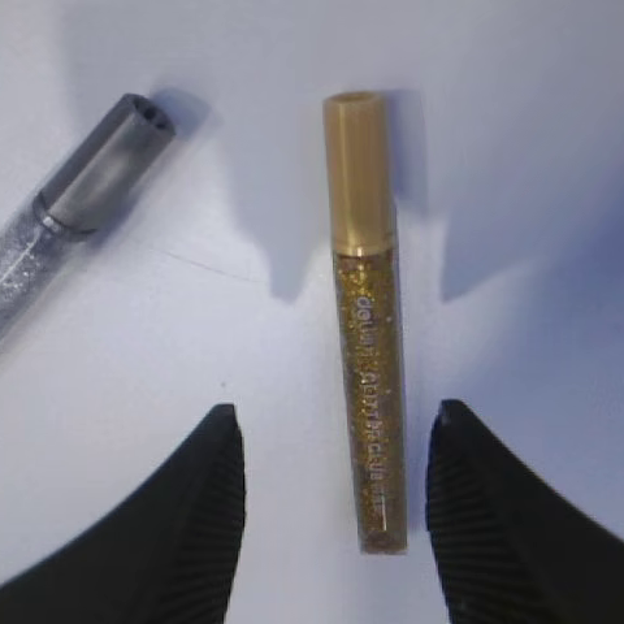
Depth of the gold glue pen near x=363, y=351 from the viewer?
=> It's roughly 147 mm from the lens.
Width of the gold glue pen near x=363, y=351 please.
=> Something like 15 mm.
